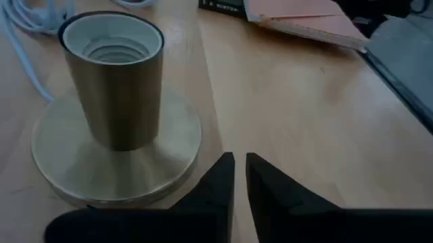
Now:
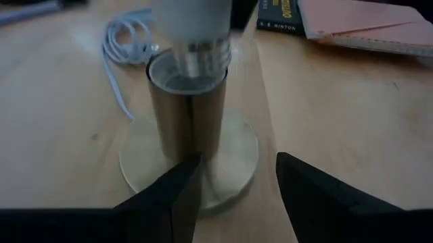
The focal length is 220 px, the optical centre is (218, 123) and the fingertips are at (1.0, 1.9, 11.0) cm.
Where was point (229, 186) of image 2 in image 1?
[170, 170]
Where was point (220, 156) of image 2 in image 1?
[160, 139]
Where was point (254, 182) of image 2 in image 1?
[196, 165]
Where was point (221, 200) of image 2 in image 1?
[162, 185]
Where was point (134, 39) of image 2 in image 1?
[49, 2]
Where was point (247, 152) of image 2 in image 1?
[190, 136]
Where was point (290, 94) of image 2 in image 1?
[233, 76]
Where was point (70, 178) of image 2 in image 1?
out of view
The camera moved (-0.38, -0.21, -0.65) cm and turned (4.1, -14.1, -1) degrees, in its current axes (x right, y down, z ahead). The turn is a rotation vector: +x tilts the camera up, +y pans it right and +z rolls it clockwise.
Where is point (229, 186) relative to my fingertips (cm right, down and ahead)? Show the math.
Match in image 1: (170, 170)
Lens distortion: small
Corrected for the turn = (170, 170) rotated by (-4.1, 14.1, 1) degrees = (224, 185)
Disparity in x = 224 - 229 = -5 px, too small to triangulate
Depth by eye ~ 14.1 cm
Right of the camera = (x - centre x) * depth / focal length = (229 - 218) * 14.1 / 220 = 0.7 cm
Down from the camera = (y - centre y) * depth / focal length = (186 - 123) * 14.1 / 220 = 4.0 cm
From the fingertips = (right, down, depth) - fingertips = (0.7, 4.0, 14.1) - (1.0, 1.9, 11.0) = (-0.3, 2.1, 3.1) cm
Between the fingers? no
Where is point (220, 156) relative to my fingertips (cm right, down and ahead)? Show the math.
Match in image 1: (160, 139)
Lens distortion: small
Corrected for the turn = (160, 139) rotated by (-4.1, 14.1, 1) degrees = (215, 154)
Disparity in x = 215 - 220 = -5 px, too small to triangulate
Depth by eye ~ 15.5 cm
Right of the camera = (x - centre x) * depth / focal length = (220 - 218) * 15.5 / 220 = 0.1 cm
Down from the camera = (y - centre y) * depth / focal length = (156 - 123) * 15.5 / 220 = 2.3 cm
From the fingertips = (right, down, depth) - fingertips = (0.1, 2.3, 15.5) - (1.0, 1.9, 11.0) = (-0.9, 0.4, 4.5) cm
Between the fingers? no
